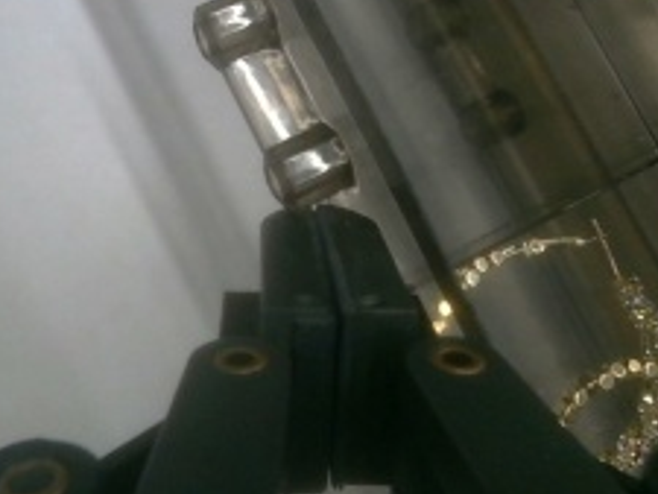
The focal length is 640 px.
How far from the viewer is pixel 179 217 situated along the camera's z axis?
0.458ft

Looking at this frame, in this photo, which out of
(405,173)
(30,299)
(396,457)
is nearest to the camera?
(396,457)

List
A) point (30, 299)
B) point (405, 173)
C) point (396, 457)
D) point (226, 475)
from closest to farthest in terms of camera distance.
point (226, 475) < point (396, 457) < point (30, 299) < point (405, 173)

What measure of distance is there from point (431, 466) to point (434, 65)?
12.2cm

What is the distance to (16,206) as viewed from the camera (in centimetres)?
12.9

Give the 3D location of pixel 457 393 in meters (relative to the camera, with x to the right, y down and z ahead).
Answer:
(0.013, 0.015, 0.067)

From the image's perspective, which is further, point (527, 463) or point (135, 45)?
point (135, 45)

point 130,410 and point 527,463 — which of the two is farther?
point 130,410

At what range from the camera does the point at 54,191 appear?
13.2 centimetres

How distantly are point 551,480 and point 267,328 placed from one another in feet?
0.110

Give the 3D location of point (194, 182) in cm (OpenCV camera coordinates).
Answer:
(-3.1, -1.5, 14.2)

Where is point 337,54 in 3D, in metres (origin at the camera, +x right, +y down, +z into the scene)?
(0.002, -0.048, 0.157)

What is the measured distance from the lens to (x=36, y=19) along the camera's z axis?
0.448ft

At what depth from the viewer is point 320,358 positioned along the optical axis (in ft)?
0.250

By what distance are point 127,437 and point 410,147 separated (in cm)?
9.3

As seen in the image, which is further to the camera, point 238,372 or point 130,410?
point 130,410

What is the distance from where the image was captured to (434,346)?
7.4cm

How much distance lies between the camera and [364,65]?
15.9 cm

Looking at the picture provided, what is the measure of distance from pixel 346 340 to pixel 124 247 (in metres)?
0.077

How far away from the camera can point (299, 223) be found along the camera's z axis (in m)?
0.094

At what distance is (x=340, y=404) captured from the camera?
0.249ft

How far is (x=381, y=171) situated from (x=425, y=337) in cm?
8.1
